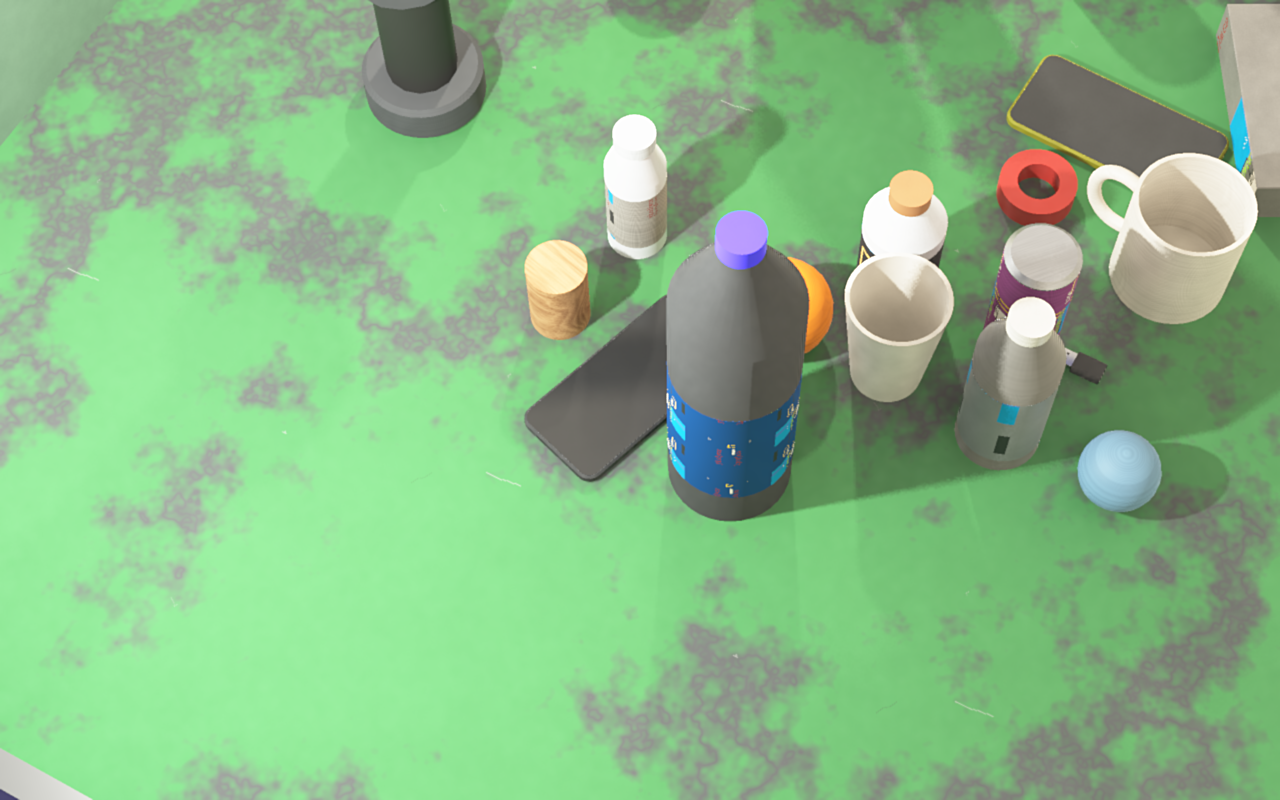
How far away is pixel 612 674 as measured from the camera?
1.418 metres

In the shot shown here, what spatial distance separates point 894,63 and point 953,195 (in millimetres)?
130

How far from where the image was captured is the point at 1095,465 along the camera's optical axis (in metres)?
1.433

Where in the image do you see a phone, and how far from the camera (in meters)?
[608, 399], 1.506 meters

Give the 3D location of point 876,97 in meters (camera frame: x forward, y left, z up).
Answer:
(1.635, -0.185, 0.237)

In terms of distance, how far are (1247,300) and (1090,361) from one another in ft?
0.443

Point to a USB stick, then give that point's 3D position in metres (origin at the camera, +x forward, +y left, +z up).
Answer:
(1085, 366), at (1.512, -0.322, 0.024)

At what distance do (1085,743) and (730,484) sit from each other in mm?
292

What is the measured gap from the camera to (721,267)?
1228 mm

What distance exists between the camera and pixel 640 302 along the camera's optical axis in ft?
5.094

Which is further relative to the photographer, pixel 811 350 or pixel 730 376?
pixel 811 350

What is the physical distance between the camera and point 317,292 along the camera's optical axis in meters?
1.561

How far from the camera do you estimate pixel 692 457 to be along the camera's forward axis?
1399mm

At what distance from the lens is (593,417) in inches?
59.05

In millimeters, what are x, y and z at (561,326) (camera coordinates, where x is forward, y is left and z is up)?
(1521, 57, 54)

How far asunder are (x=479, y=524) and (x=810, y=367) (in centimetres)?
26.8

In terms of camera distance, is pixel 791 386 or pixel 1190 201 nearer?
pixel 791 386

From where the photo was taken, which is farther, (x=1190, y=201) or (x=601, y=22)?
(x=601, y=22)

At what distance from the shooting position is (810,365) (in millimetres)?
1526
